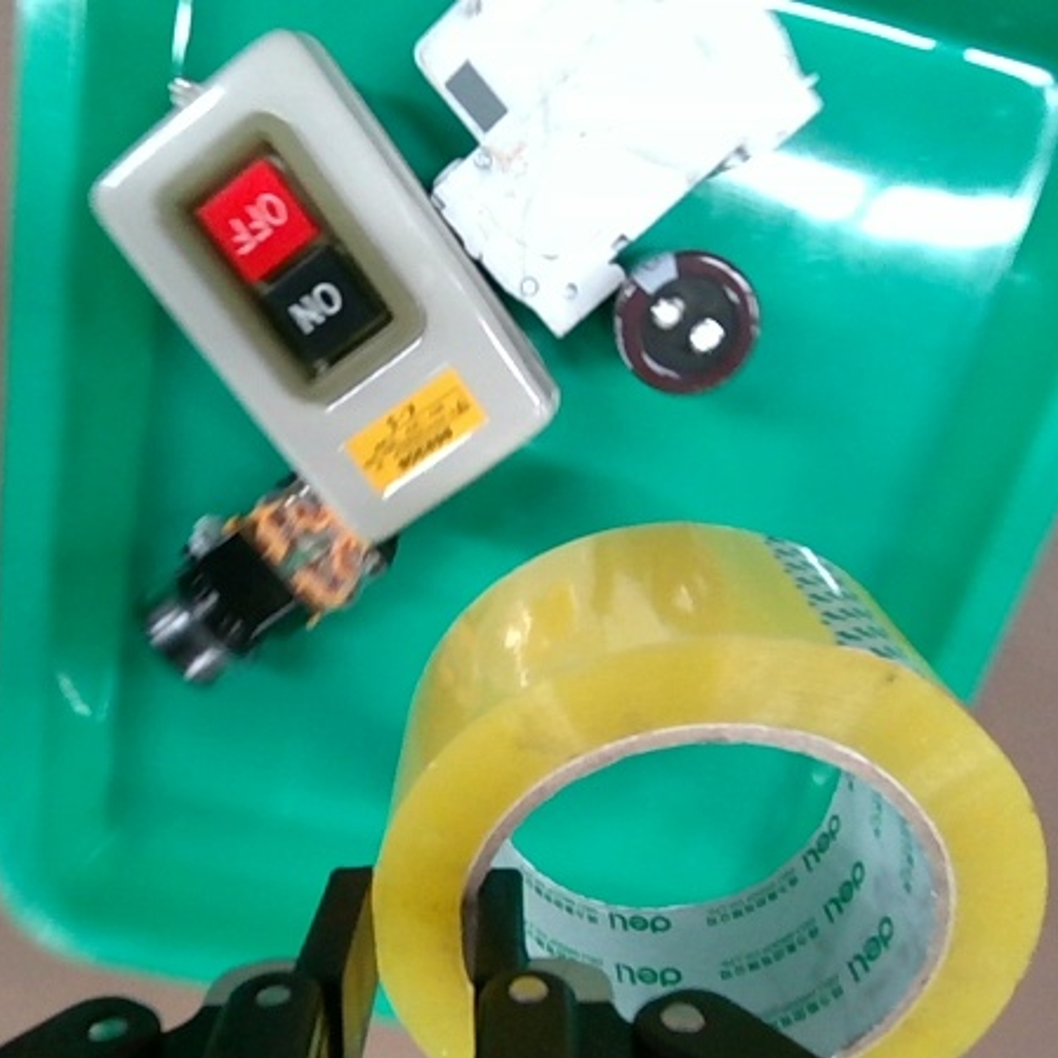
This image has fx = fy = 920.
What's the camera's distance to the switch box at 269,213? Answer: From where the picture was taken, the switch box at 269,213 is about 18.4 centimeters away.
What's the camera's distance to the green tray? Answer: From where the picture was taken, the green tray is about 23.0 centimeters away.
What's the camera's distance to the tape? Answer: From where the picture was taken, the tape is about 15.9 centimeters away.
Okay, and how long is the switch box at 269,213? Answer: Based on the photo, the length of the switch box at 269,213 is estimated at 9.5 centimeters.
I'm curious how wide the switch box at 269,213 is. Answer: The breadth of the switch box at 269,213 is about 5.6 centimeters.
